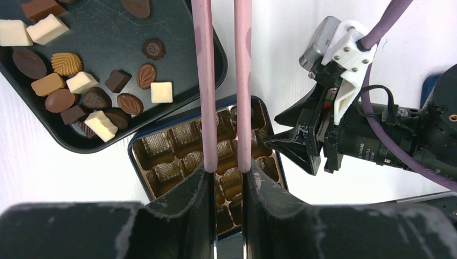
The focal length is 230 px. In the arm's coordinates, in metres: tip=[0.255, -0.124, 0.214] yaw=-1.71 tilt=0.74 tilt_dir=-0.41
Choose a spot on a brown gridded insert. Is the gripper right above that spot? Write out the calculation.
Brown gridded insert: at (167, 150)
Spot straight below the gripper: (200, 124)
Offset right in the picture ≈ -0.044 m
Offset up in the picture ≈ -0.033 m
Picture right, in the arm's axes = (cos(yaw), sin(yaw)) = (cos(-1.71), sin(-1.71)) = (-0.139, -0.990)
Picture up, in the arm's axes = (-sin(yaw), cos(yaw)) = (0.990, -0.139)
Move = offset right × picture right + offset up × picture up = -0.044 × (-0.139, -0.990) + (-0.033) × (0.990, -0.139) = (-0.027, 0.048) m
Goal = tip + move = (0.255, -0.124) + (-0.027, 0.048) = (0.228, -0.076) m
Distance to move = √((-0.027)² + 0.048²) = 0.055 m
Lined up (within 0.02 m)? 0.055 ≥ 0.02, so no
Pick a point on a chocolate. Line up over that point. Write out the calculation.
Chocolate: at (29, 63)
Spot straight below the gripper: (200, 124)
Offset right in the picture ≈ -0.192 m
Offset up in the picture ≈ 0.075 m
Picture right, in the arm's axes = (cos(yaw), sin(yaw)) = (cos(-1.71), sin(-1.71)) = (-0.139, -0.990)
Picture up, in the arm's axes = (-sin(yaw), cos(yaw)) = (0.990, -0.139)
Move = offset right × picture right + offset up × picture up = -0.192 × (-0.139, -0.990) + 0.075 × (0.990, -0.139) = (0.101, 0.180) m
Goal = tip + move = (0.255, -0.124) + (0.101, 0.180) = (0.356, 0.056) m
Distance to move = √(0.101² + 0.180²) = 0.206 m
Lined up already (within 0.02 m)? 0.206 ≥ 0.02, so no
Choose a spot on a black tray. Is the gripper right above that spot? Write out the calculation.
Black tray: at (106, 35)
Spot straight below the gripper: (200, 124)
Offset right in the picture ≈ -0.112 m
Offset up in the picture ≈ 0.113 m
Picture right, in the arm's axes = (cos(yaw), sin(yaw)) = (cos(-1.71), sin(-1.71)) = (-0.139, -0.990)
Picture up, in the arm's axes = (-sin(yaw), cos(yaw)) = (0.990, -0.139)
Move = offset right × picture right + offset up × picture up = -0.112 × (-0.139, -0.990) + 0.113 × (0.990, -0.139) = (0.127, 0.095) m
Goal = tip + move = (0.255, -0.124) + (0.127, 0.095) = (0.382, -0.029) m
Distance to move = √(0.127² + 0.095²) = 0.159 m
Lined up (within 0.02 m)? 0.159 ≥ 0.02, so no
